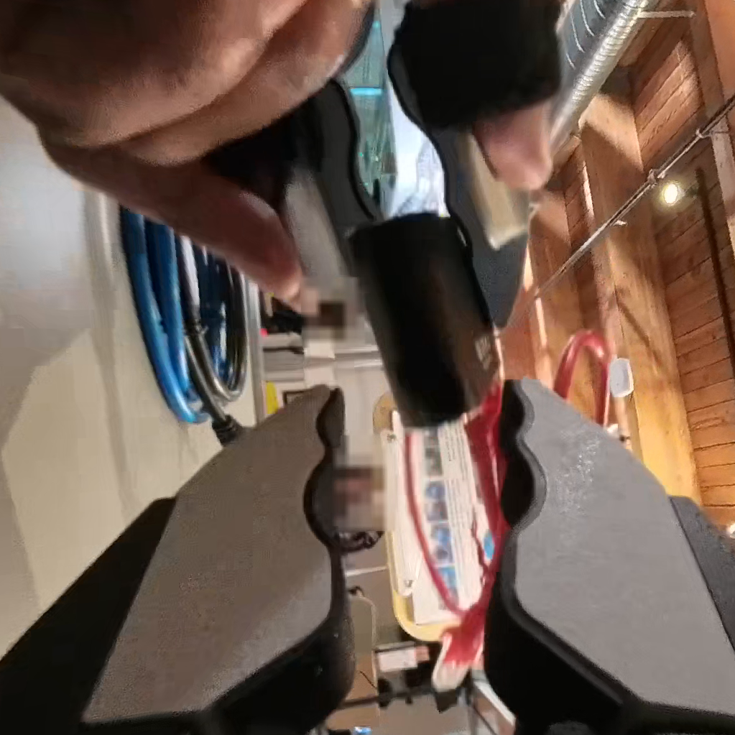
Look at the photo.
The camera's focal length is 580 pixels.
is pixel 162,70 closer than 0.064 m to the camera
no
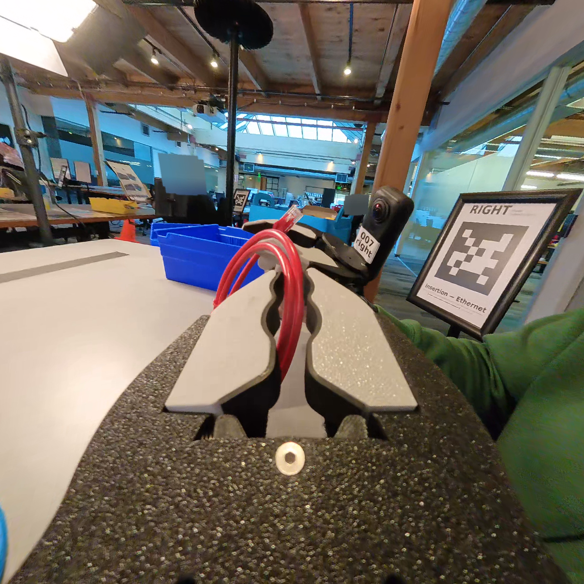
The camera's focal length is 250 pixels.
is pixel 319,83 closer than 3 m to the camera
no
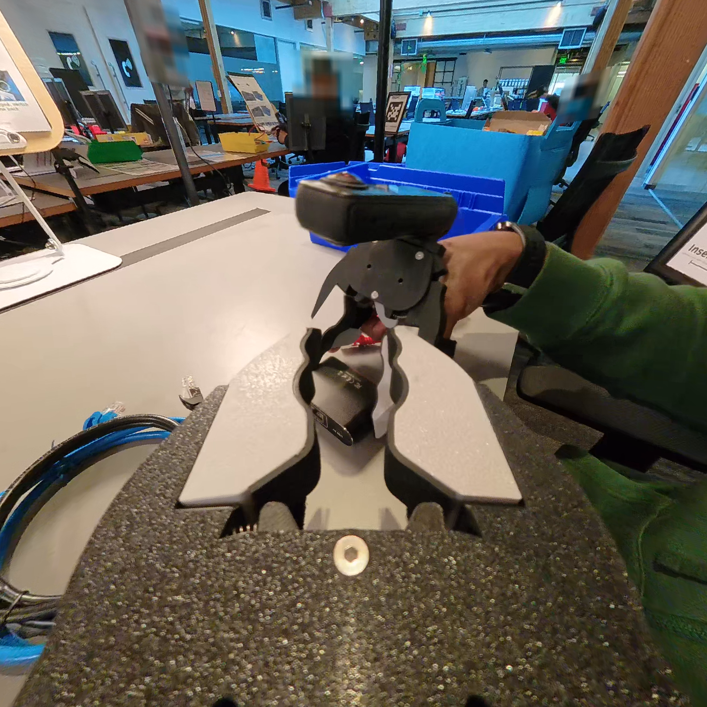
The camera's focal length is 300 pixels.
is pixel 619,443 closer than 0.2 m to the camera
no
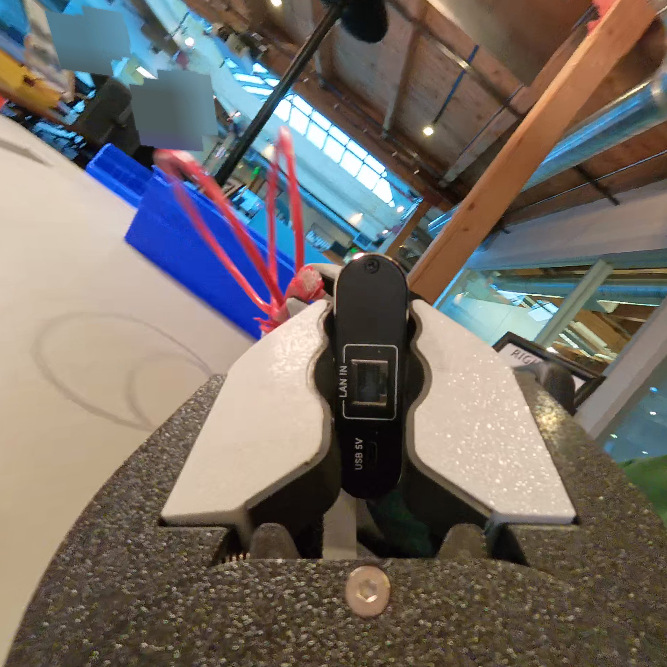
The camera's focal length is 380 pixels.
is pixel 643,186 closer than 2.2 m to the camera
no
